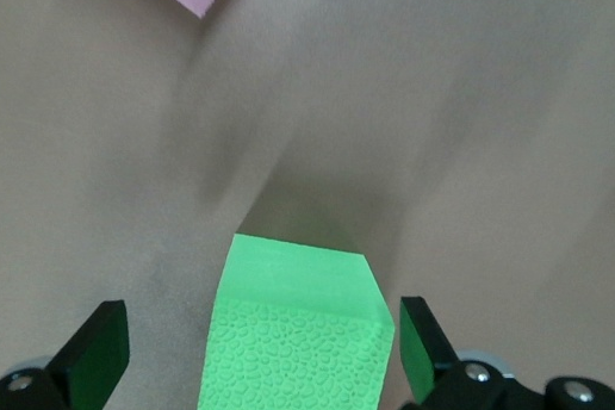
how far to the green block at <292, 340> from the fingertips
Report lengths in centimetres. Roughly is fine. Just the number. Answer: 2
